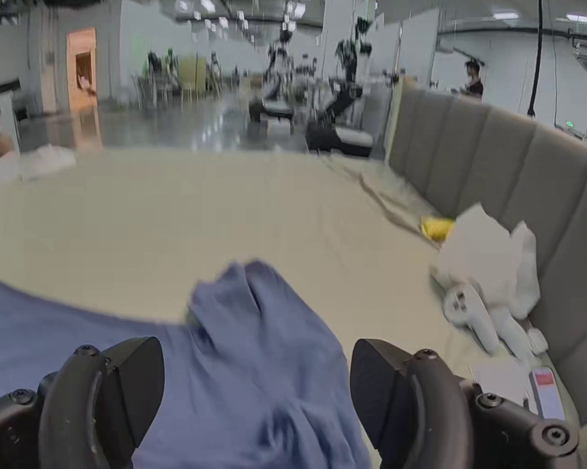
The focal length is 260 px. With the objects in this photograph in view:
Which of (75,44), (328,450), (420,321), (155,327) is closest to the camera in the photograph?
(328,450)

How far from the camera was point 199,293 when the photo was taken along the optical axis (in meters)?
0.373

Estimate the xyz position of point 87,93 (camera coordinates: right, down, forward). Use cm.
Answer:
(-518.4, -363.5, 463.5)

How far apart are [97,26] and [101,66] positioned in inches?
45.22

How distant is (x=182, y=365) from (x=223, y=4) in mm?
7596

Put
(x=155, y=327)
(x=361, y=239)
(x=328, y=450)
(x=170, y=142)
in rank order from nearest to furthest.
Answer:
(x=328, y=450)
(x=155, y=327)
(x=361, y=239)
(x=170, y=142)

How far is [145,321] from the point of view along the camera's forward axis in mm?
310

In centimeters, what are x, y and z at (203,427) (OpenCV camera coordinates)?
(-8.7, 20.6, 21.7)

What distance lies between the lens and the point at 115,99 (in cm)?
494.4

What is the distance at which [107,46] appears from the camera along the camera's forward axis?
4.173 meters

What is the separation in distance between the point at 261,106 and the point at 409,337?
3943mm

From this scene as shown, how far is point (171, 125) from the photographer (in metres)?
3.376

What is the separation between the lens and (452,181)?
667mm

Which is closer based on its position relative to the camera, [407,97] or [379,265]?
[379,265]

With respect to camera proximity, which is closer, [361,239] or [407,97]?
[361,239]

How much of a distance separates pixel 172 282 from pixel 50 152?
0.875 meters

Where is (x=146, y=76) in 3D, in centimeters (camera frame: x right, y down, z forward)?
(-331.6, -369.1, 469.6)

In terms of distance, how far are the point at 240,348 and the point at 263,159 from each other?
2.437 feet

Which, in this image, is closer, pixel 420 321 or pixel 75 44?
pixel 420 321

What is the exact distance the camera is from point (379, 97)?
132.30 inches

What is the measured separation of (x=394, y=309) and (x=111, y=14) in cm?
776.8

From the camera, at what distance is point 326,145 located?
97.71 inches

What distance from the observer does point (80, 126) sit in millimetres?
3320
